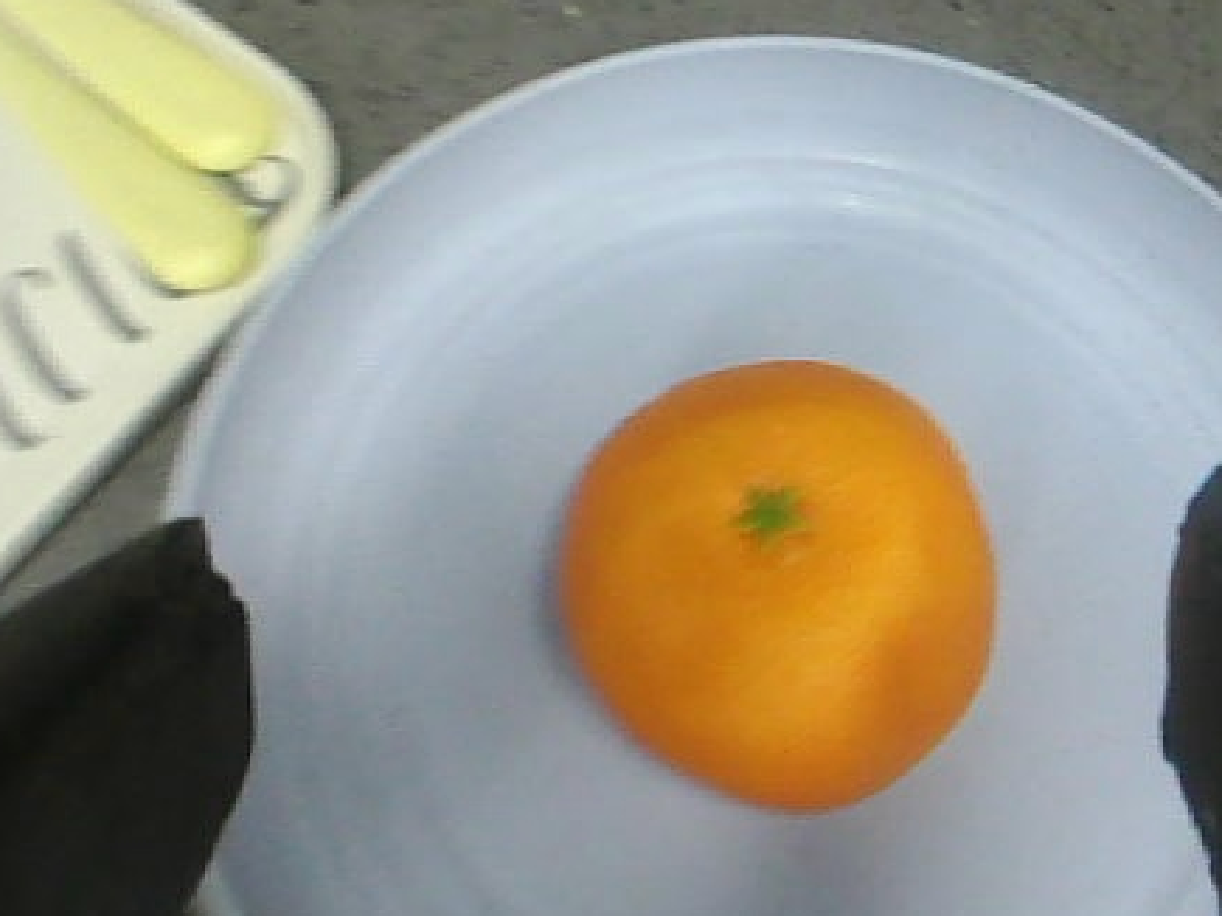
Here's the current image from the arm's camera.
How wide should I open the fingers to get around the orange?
6.5 centimeters

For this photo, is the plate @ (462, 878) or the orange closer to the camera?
the orange

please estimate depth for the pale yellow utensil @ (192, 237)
27.5 centimeters

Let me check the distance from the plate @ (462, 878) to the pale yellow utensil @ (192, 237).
13.4 centimeters

